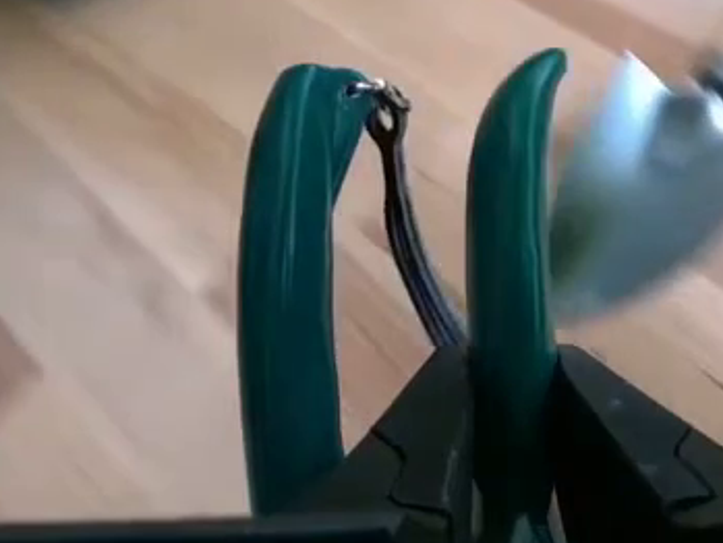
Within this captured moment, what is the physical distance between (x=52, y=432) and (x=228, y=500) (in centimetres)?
5.8

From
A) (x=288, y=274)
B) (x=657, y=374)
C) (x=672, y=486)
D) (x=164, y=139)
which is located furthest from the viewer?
(x=164, y=139)

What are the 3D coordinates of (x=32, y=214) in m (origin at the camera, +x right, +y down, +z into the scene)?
(-0.106, -0.019, 0.234)

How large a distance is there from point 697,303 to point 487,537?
101mm

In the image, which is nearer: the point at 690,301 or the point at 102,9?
the point at 690,301

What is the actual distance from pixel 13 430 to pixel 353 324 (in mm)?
101

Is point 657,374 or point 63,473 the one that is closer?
point 657,374

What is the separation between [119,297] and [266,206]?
0.426 feet

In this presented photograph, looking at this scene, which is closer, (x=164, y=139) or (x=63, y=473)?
(x=63, y=473)

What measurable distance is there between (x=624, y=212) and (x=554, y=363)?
0.301 ft

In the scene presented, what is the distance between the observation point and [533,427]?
90 mm

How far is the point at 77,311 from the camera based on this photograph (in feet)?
0.70

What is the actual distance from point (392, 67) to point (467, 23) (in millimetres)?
29

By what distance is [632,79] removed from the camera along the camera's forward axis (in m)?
0.18

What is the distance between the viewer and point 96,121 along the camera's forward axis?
0.24m

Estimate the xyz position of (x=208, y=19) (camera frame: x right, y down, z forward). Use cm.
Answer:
(-5.4, -9.1, 24.9)

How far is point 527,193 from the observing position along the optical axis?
3.70 inches

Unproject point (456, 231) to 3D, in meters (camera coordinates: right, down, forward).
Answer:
(0.027, -0.011, 0.189)

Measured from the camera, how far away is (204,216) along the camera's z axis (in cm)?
21.5

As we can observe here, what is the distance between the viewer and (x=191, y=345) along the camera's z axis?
198mm

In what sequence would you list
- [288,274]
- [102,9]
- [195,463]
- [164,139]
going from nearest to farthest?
[288,274] < [195,463] < [164,139] < [102,9]

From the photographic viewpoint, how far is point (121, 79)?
24.8 cm

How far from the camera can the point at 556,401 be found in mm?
90
